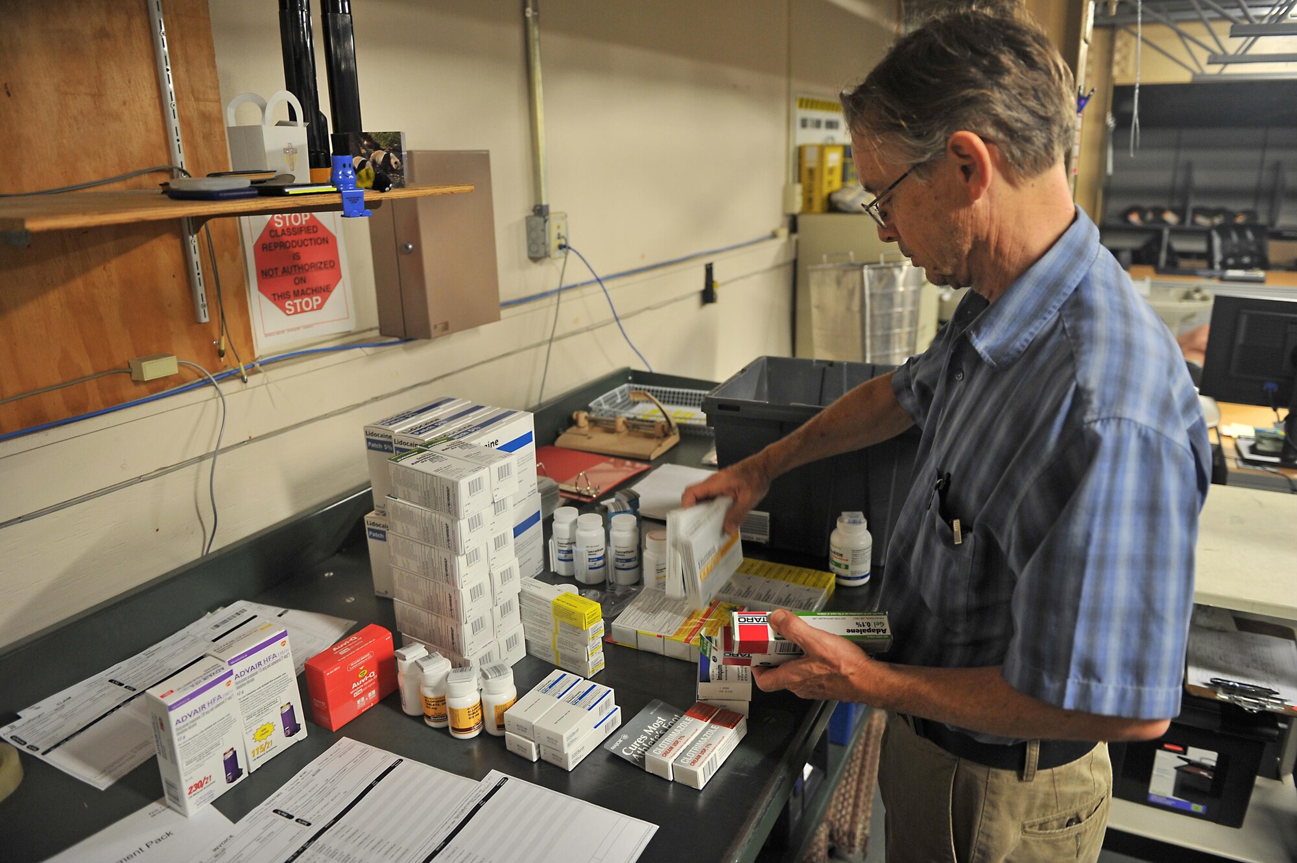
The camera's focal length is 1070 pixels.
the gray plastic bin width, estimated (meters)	0.42
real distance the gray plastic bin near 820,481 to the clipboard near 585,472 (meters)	0.61
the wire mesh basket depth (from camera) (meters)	2.72
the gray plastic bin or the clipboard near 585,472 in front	gray plastic bin
